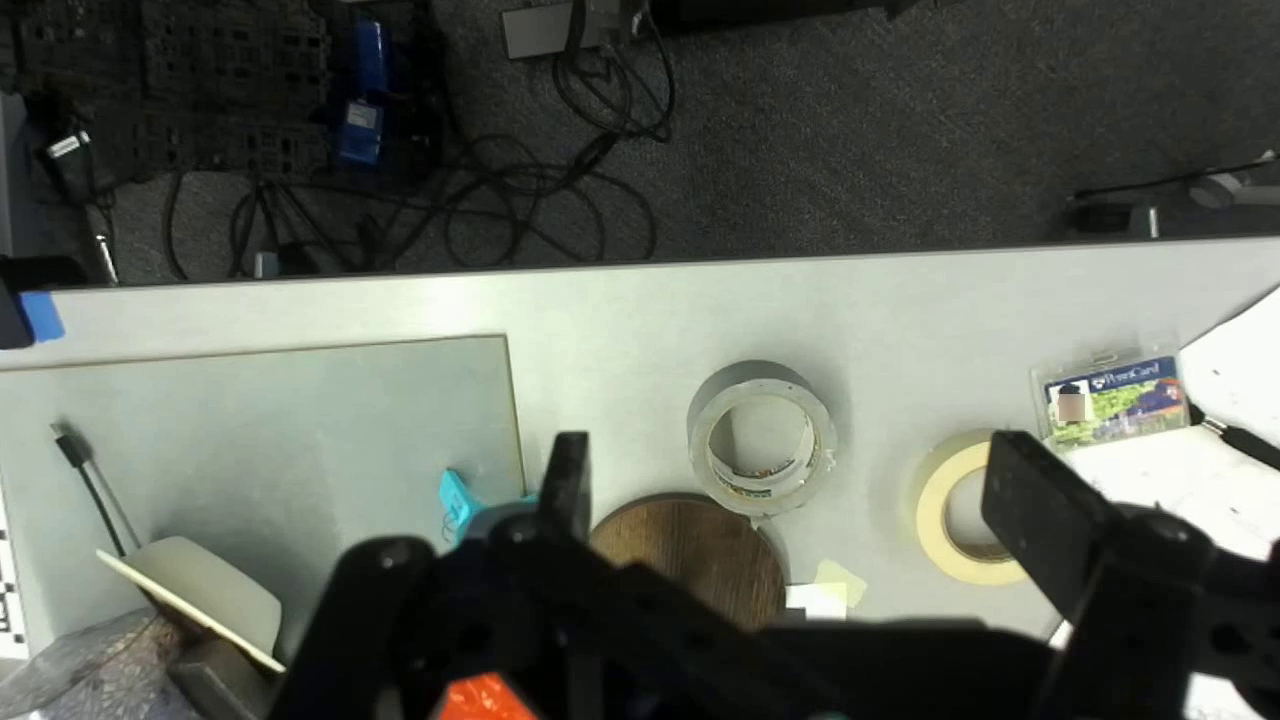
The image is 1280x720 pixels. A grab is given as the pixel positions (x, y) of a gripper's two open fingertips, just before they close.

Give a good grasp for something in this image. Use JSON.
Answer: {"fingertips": [[899, 529], [953, 513]]}

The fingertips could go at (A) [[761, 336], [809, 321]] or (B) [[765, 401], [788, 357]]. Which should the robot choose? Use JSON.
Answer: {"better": "B", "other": "misses"}

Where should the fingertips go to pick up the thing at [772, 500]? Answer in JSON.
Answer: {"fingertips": [[791, 421], [837, 406]]}

